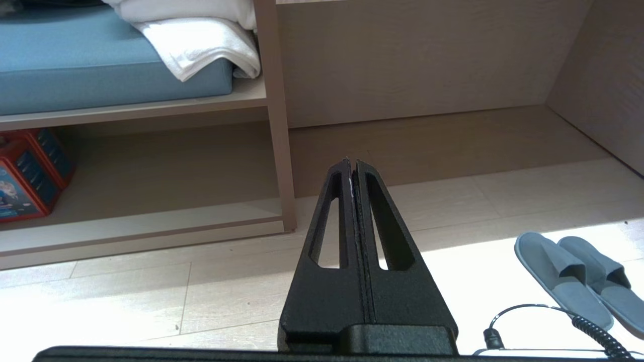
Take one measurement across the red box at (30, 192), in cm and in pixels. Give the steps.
True span ≈ 18.7 cm
Endpoints: (30, 148), (30, 217)
Span in pixels = 217 - 148 = 69 px
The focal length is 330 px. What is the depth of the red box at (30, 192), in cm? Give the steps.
Depth = focal length * true span / span in pixels = 330 * 18.7 / 69 = 89.4 cm
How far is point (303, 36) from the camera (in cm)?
110.2
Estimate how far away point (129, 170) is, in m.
1.043
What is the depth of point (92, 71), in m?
0.606
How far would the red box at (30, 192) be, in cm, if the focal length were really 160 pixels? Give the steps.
Depth = focal length * true span / span in pixels = 160 * 18.7 / 69 = 43.4 cm
